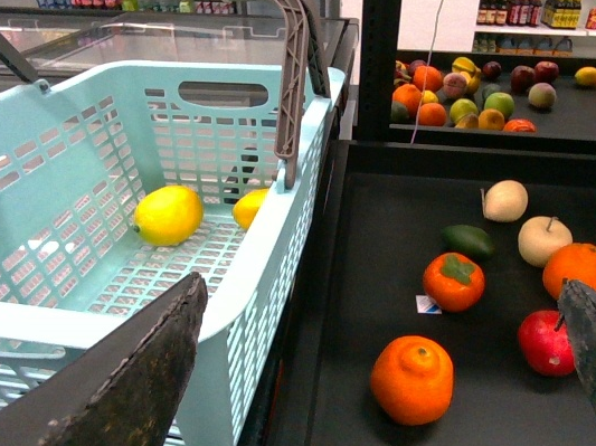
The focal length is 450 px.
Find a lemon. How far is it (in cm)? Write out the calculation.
Position in the image: (167, 215)
Edges: (140, 233), (200, 197)
Apparent size = √((200 − 140)² + (233 − 197)²) = 70 px
Physical size ≈ 7.6 cm
Depth = focal length × physical size / apparent size = 450 × 7.6 / 70 = 48.9 cm
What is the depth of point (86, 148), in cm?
45.5
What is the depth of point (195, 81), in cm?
49.7
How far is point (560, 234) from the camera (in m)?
0.713
